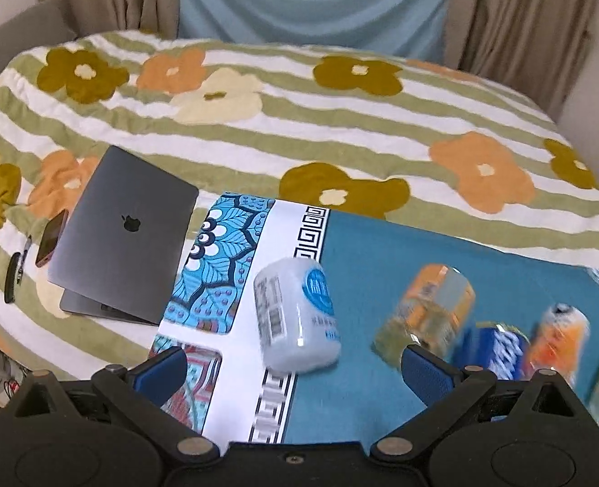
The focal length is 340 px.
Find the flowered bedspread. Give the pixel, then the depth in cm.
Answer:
(256, 107), 81.3 cm

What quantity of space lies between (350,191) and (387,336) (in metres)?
0.45

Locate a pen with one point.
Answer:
(26, 247)

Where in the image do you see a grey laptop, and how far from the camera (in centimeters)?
[123,234], 51.3 centimeters

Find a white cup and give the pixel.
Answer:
(297,320)

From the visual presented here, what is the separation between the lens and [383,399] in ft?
0.84

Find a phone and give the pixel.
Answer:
(51, 238)

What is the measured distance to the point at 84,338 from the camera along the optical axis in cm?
49.1

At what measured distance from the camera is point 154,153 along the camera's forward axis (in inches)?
28.81

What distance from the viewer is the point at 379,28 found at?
121.0 centimetres

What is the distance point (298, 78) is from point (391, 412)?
0.89m

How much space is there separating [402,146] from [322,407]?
65.6 centimetres

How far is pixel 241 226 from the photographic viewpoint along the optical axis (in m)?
0.36

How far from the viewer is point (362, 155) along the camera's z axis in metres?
0.72

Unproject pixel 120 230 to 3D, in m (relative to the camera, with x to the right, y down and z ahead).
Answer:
(-0.300, -0.027, 0.512)

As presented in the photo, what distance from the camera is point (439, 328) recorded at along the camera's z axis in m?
0.23

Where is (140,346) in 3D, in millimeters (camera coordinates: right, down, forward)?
(-260, 164, 488)

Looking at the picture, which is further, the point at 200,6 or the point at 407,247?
the point at 200,6

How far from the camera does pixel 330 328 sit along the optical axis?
23.9cm

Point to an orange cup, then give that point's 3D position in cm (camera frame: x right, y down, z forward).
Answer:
(557, 338), at (23.4, 7.9, 22.9)

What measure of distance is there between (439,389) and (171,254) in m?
0.54
